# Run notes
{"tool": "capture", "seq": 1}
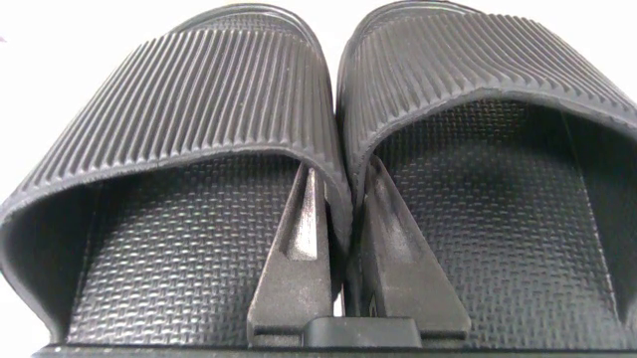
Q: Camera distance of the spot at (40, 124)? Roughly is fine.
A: 32 cm.
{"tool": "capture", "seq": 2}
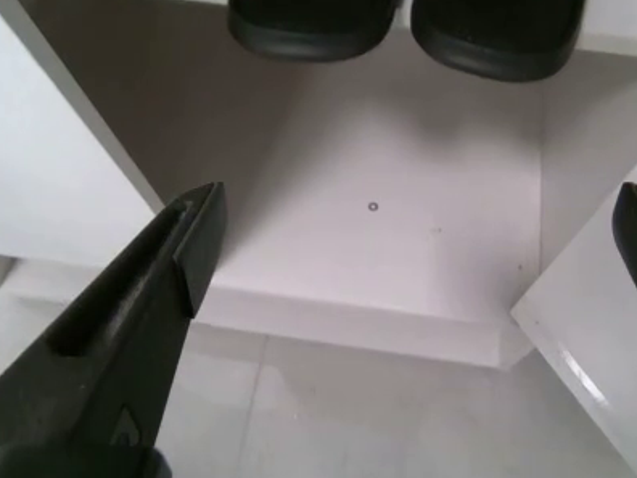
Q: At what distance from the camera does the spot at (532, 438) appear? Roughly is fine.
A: 44 cm.
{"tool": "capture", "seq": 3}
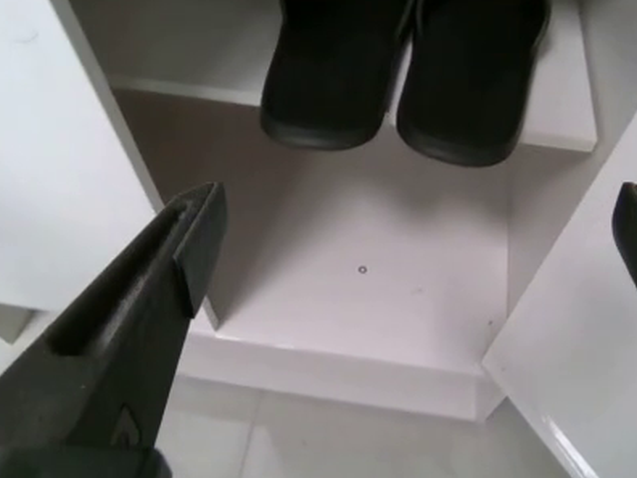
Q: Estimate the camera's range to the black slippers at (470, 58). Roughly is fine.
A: 29 cm.
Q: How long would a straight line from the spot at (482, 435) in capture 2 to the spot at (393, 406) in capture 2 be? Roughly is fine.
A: 8 cm.
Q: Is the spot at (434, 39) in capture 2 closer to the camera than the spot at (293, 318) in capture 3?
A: Yes.
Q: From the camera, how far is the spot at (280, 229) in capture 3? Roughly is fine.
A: 51 cm.
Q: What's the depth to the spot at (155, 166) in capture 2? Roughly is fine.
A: 48 cm.
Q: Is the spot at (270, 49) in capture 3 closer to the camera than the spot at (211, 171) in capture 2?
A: Yes.
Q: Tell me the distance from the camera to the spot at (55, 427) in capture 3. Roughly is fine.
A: 7 cm.
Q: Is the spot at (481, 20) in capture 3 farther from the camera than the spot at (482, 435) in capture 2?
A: No.
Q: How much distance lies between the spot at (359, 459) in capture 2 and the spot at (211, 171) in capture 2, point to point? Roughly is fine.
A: 28 cm.
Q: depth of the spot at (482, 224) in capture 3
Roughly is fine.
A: 49 cm.
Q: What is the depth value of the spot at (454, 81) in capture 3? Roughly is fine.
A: 28 cm.
